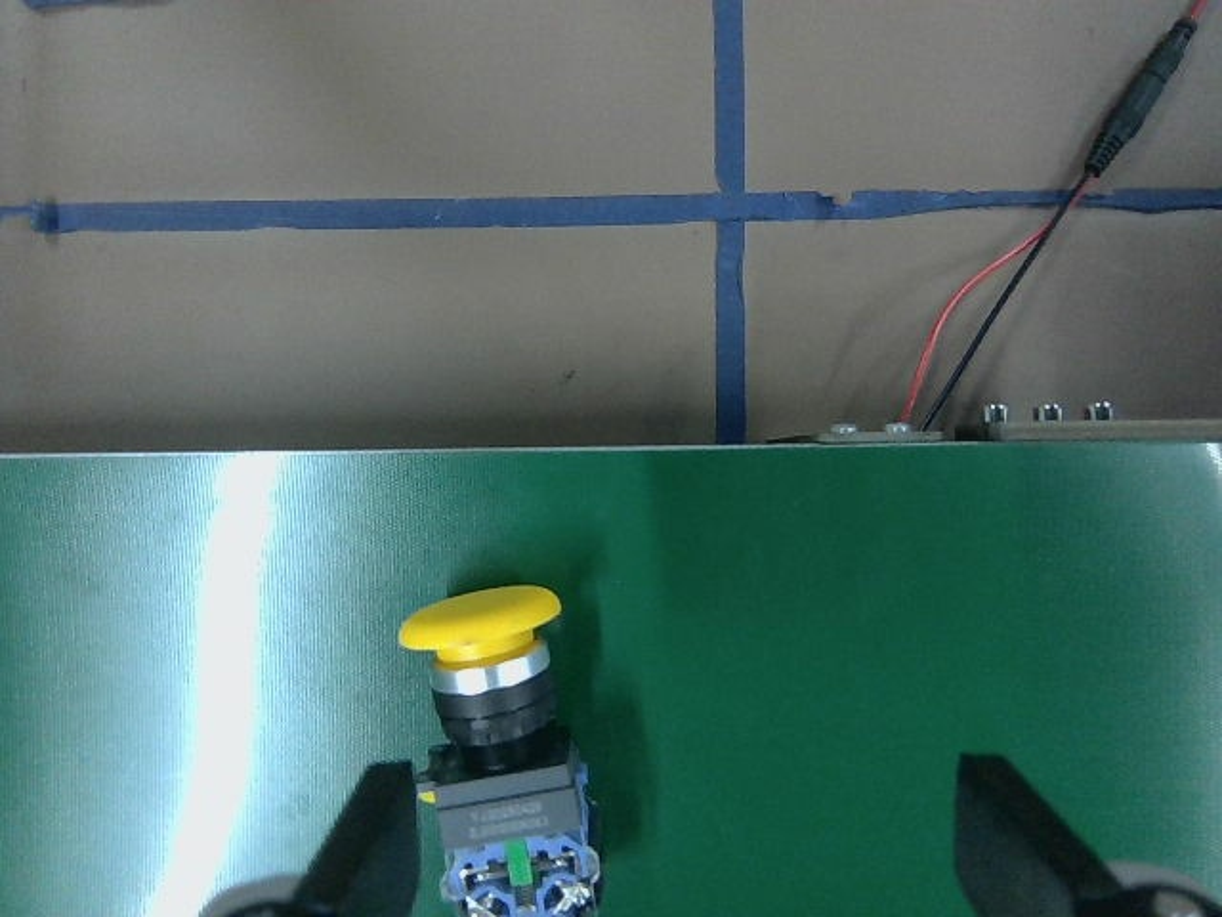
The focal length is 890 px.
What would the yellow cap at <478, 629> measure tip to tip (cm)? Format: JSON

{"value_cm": 4}

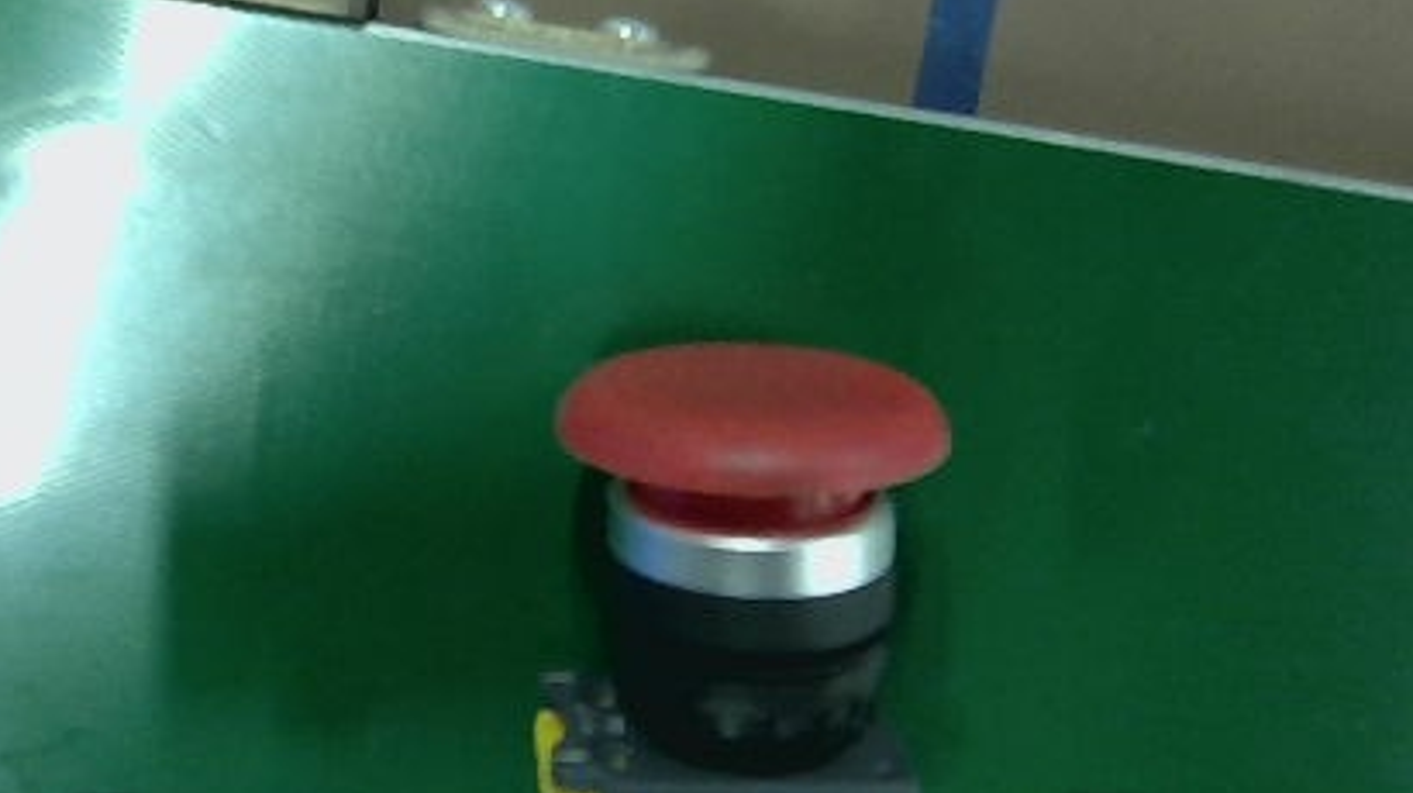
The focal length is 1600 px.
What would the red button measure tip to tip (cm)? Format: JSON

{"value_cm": 4}

